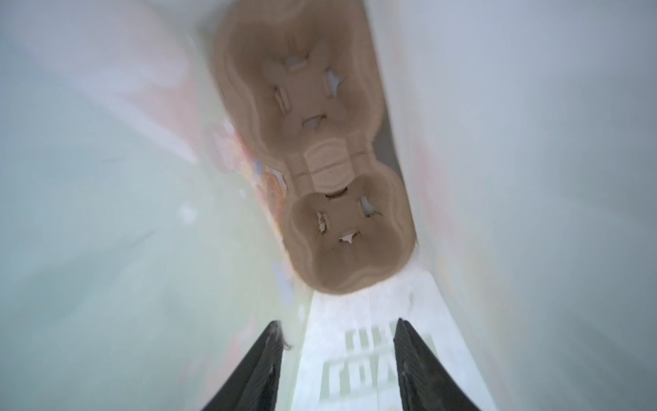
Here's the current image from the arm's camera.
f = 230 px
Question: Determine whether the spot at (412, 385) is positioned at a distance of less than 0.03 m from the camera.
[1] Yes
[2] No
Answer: [2]

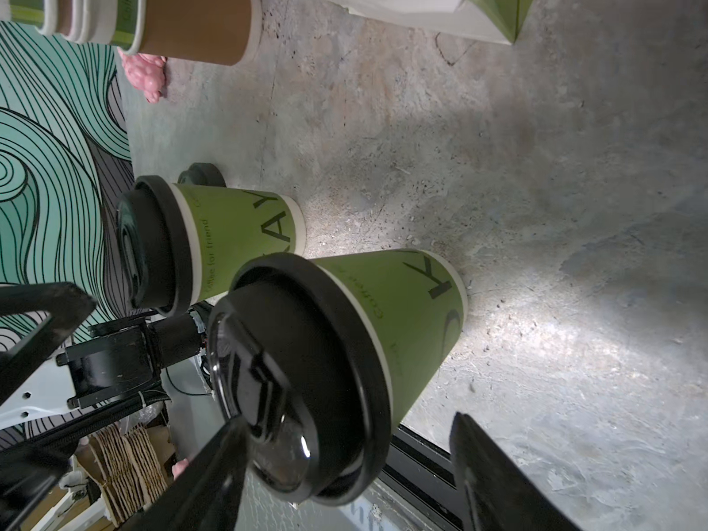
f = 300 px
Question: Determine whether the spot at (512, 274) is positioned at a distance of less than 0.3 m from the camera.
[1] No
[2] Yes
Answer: [2]

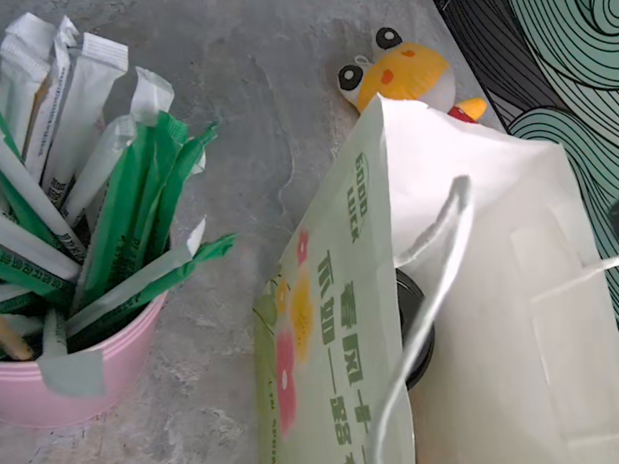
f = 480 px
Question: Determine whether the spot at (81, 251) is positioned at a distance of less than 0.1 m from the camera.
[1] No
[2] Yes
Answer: [1]

